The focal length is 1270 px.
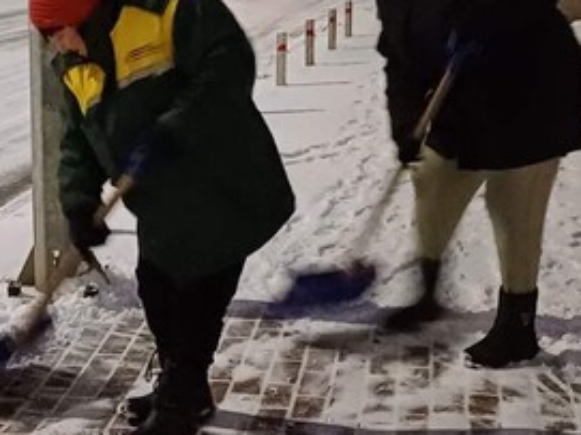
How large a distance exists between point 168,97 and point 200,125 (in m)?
0.14

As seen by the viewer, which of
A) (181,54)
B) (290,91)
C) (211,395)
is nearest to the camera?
(181,54)

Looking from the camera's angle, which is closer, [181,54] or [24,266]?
[181,54]

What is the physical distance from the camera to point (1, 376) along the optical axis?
521 centimetres

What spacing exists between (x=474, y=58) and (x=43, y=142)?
2.27 meters

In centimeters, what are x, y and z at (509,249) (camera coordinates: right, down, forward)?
(86, 12, 524)

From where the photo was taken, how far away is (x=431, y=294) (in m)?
5.84

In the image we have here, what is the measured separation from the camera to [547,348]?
18.3ft

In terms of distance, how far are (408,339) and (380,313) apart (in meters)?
0.37

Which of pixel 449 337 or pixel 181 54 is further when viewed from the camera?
pixel 449 337

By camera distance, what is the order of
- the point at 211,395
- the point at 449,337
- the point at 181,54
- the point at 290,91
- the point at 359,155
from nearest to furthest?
1. the point at 181,54
2. the point at 211,395
3. the point at 449,337
4. the point at 359,155
5. the point at 290,91

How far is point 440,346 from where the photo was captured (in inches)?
221

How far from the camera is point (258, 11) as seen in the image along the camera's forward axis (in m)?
25.8

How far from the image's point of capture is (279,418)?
481 centimetres

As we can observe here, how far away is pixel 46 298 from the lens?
596cm

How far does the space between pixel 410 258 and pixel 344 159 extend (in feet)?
9.48

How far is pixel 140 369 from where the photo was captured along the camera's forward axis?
17.5 ft

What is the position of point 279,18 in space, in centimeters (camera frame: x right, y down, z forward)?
(-21, -381, 2429)

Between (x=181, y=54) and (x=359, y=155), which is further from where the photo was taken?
(x=359, y=155)

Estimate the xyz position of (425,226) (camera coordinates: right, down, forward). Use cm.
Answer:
(57, 3, 558)

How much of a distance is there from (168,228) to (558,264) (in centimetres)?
318

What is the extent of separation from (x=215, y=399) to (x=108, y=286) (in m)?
1.58

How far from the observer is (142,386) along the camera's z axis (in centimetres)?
513
